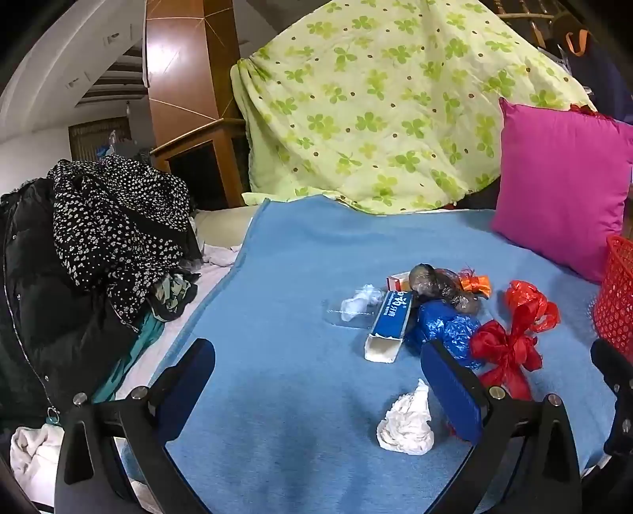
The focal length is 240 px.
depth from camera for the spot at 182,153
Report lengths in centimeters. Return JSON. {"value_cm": 86.8}
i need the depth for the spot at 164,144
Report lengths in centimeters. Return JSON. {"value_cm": 83.0}
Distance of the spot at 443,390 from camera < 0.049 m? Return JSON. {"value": false}
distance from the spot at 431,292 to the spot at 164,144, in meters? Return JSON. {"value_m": 1.159}
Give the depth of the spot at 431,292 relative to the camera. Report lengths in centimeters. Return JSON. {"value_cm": 28.4}
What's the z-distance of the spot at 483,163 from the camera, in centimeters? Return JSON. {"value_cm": 66.3}
